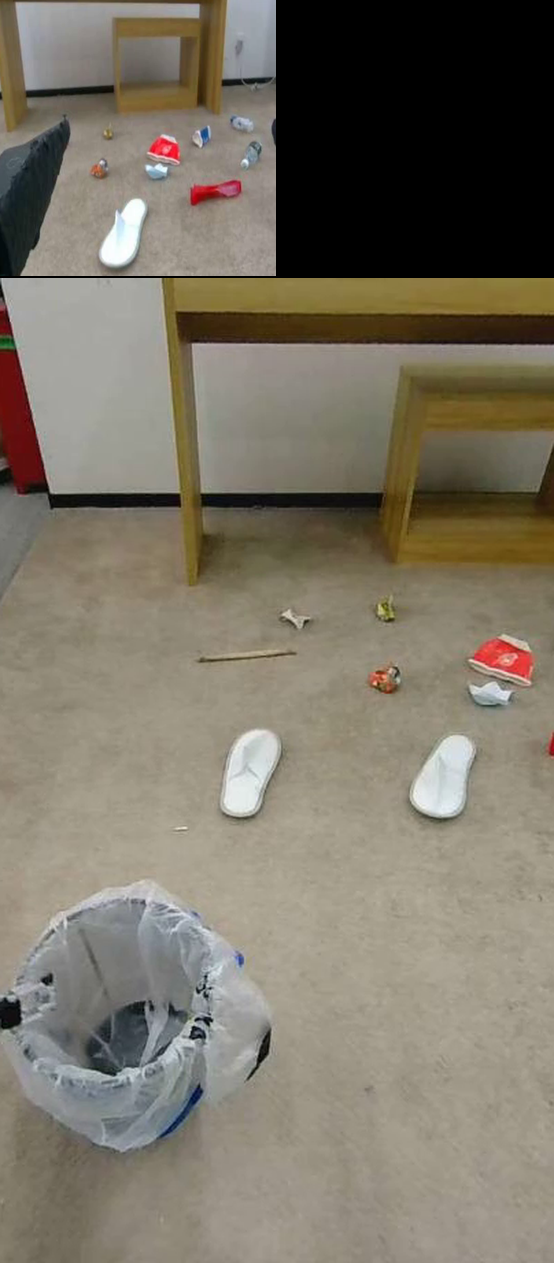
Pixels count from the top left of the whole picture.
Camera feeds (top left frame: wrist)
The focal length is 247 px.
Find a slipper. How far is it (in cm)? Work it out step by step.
Position in the image: (125, 233)
Edge pixels: (110, 268), (141, 199)
Apparent size = sqrt((141 - 110)^2 + (268 - 199)^2) = 76 px
Actual size: about 23.9 cm
Distance = focal length * actual size / apparent size = 247 * 23.9 / 76 = 77.7 cm
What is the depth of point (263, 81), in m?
2.418
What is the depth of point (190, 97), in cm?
179.5
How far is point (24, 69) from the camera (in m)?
1.941
